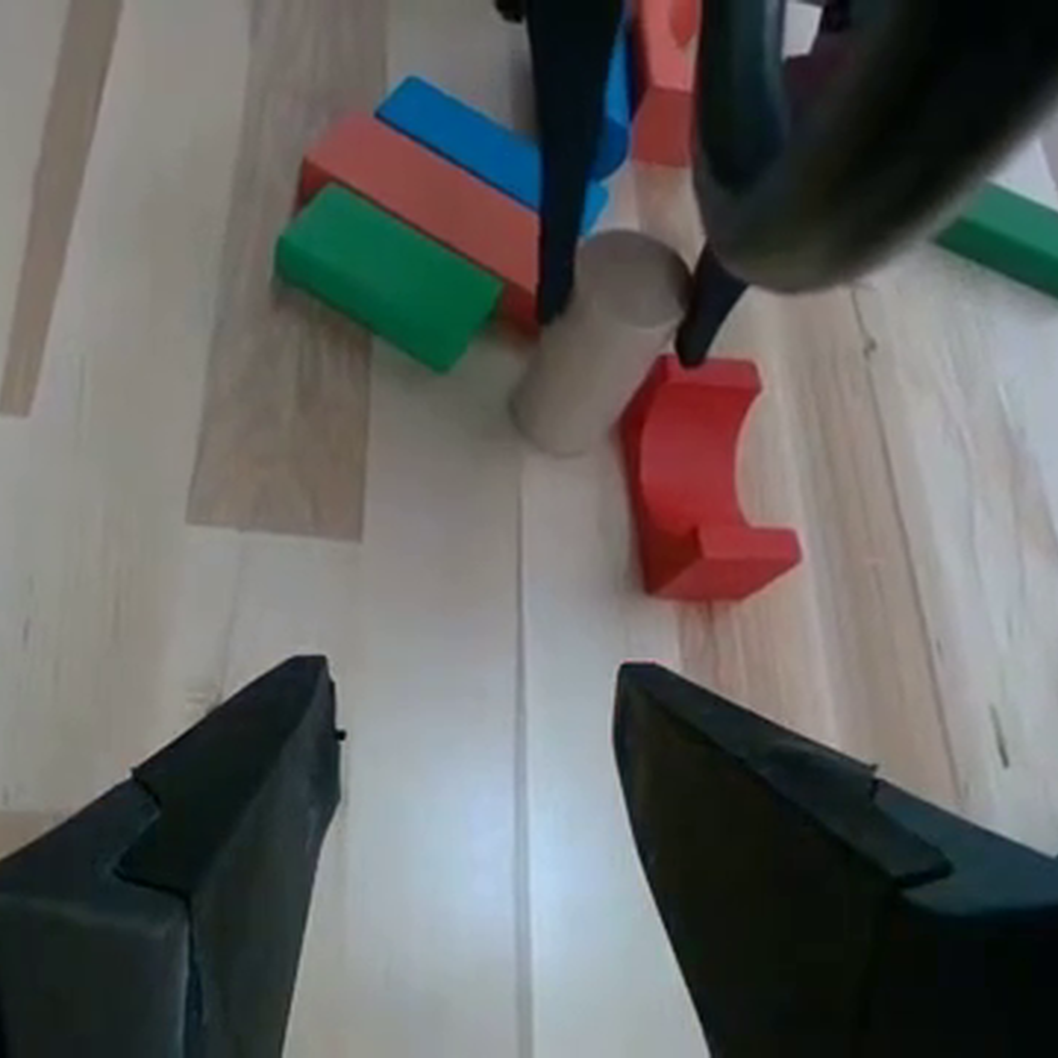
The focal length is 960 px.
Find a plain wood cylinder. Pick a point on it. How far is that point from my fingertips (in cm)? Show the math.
Where the fingertips would meet: at (481, 695), depth ≈ 10.9 cm
Plain wood cylinder: at (592, 362), depth ≈ 23.8 cm
Ahead = object depth - fingertip depth = 23.8 - 10.9 = 12.9 cm
Right of the fingertips ≈ 4.0 cm
Down from the fingertips ≈ -6.1 cm
Total distance = √(ahead² + right² + down²) = √(12.9² + 4.0² + (-6.1)²) = 14.8 cm
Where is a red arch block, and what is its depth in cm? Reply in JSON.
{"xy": [715, 556], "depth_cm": 23.5}
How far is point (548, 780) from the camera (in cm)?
23.4
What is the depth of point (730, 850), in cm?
7.7
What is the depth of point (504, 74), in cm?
33.3
